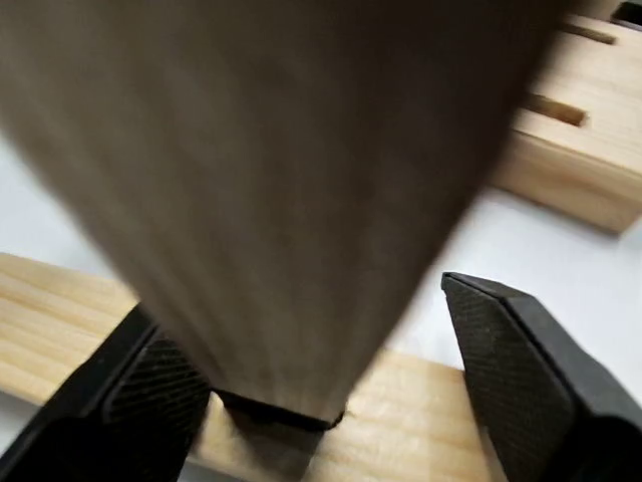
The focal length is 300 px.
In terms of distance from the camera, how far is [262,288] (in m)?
0.039

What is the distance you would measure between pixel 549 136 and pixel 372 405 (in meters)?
0.120

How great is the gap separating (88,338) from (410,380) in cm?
9.0

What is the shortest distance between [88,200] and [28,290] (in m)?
0.091

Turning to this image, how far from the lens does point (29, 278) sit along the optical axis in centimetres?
9.7

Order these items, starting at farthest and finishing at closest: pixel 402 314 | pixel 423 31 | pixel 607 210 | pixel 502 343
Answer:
pixel 607 210
pixel 502 343
pixel 402 314
pixel 423 31

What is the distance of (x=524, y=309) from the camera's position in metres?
0.065

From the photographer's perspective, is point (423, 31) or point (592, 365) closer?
point (423, 31)

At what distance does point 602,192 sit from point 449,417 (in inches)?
4.36

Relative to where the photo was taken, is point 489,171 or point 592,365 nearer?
point 489,171

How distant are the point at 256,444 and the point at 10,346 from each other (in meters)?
0.074

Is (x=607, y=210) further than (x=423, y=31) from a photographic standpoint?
Yes

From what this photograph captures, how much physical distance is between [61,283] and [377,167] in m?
0.114

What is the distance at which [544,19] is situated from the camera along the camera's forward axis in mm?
29

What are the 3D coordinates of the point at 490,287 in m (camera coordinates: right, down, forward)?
(0.040, 0.007, 0.078)

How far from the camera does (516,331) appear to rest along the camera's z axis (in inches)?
2.40

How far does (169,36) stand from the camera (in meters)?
0.017

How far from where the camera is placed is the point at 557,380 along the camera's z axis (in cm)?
5.2

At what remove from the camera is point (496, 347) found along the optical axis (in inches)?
2.66

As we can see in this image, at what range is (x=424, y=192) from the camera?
0.030 meters

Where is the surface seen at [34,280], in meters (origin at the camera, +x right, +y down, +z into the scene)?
(-0.094, 0.006, 0.096)

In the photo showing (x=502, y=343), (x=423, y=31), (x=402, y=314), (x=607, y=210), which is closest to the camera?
(x=423, y=31)

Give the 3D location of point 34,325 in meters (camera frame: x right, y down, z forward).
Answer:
(-0.085, 0.019, 0.087)
